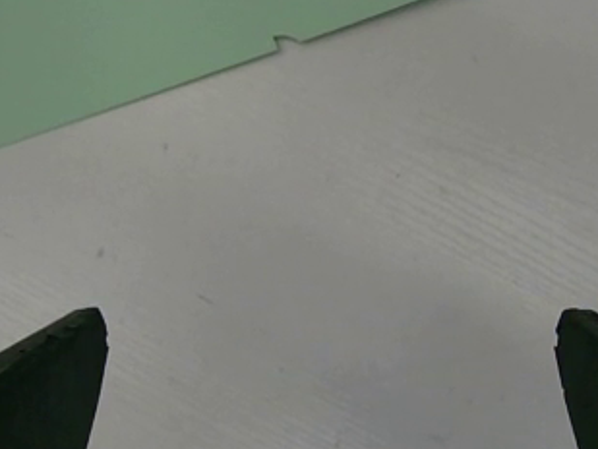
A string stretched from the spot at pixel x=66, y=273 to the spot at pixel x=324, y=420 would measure 6.1 inches.
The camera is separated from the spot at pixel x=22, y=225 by 16.2 inches.
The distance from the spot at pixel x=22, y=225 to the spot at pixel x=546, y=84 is 11.0 inches.
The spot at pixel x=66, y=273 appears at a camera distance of 16.0 inches.
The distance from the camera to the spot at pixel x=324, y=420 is 14.7 inches.
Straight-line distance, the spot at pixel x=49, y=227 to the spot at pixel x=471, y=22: 9.5 inches.
